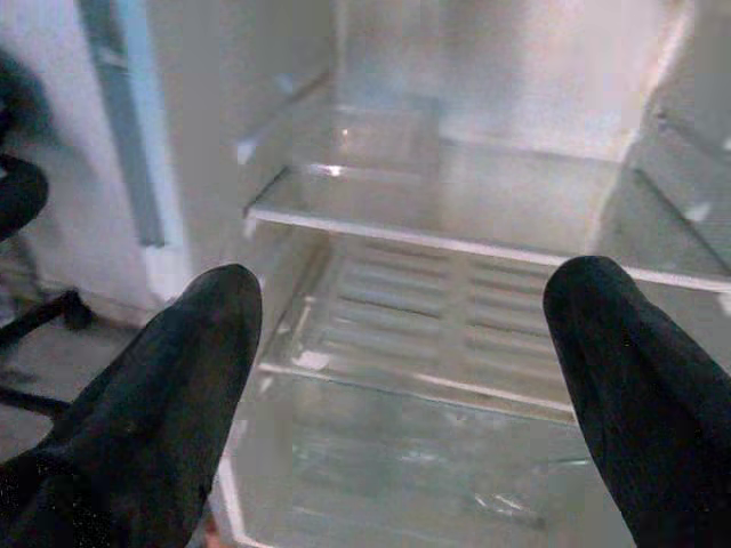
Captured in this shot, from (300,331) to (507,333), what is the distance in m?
0.221

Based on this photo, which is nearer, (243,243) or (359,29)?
(243,243)

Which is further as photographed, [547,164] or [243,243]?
[547,164]

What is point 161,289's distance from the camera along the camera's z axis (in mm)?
301

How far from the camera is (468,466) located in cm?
57.6

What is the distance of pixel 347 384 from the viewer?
452 mm

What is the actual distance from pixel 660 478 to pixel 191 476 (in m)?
0.067

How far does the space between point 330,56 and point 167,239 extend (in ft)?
0.918

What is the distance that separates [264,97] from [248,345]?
0.272 m

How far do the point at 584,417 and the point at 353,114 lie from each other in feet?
1.669

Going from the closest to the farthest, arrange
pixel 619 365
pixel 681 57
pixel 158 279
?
1. pixel 619 365
2. pixel 158 279
3. pixel 681 57

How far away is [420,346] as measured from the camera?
47.8 cm

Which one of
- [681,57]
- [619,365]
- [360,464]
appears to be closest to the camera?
[619,365]

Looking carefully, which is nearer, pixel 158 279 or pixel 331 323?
pixel 158 279

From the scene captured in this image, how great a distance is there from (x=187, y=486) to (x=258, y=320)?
0.040 metres

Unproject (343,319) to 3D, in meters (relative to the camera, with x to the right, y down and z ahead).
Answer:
(-0.023, 0.056, 0.503)

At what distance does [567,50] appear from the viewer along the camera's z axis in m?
0.472

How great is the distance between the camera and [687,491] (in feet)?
0.201

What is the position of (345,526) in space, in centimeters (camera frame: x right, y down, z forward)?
(-2.3, 31.9, 56.7)

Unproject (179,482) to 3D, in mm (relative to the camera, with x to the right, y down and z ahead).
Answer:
(-26, 30, 65)

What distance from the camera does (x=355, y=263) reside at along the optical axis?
57.5cm

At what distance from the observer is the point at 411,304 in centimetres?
52.7

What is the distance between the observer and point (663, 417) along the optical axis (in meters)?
0.065
